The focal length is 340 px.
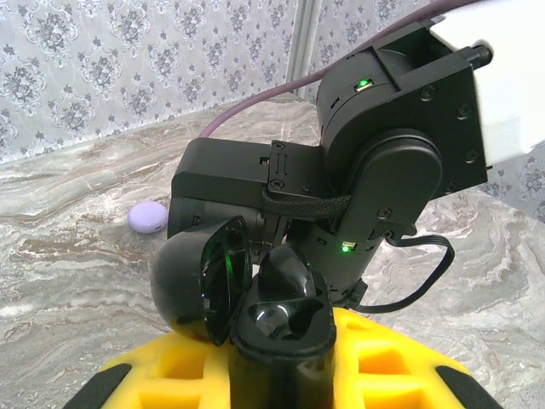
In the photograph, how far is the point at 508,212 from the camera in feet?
1.887

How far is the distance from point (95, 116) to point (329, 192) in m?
0.549

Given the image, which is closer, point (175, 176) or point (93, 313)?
point (175, 176)

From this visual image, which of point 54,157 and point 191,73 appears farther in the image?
point 191,73

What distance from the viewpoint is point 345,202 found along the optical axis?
0.491ft

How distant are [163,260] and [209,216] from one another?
0.394 feet

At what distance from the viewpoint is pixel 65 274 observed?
36.4 centimetres

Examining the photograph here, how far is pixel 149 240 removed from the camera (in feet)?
1.370

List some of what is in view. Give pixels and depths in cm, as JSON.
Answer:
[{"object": "closed lavender case", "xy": [147, 217], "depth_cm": 42.2}, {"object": "black charging case", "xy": [285, 341], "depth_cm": 5.9}]

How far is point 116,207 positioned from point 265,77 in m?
0.532

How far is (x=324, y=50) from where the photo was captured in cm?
82.1

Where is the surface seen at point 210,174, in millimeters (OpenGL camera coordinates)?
(-34, 16, -172)

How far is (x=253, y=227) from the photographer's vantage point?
185mm

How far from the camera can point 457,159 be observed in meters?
0.141

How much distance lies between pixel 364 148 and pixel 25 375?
338mm

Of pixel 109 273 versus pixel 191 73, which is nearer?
pixel 109 273

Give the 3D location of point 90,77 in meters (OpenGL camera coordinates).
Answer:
(-0.302, 0.206, -0.538)

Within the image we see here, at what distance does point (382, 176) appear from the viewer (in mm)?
134
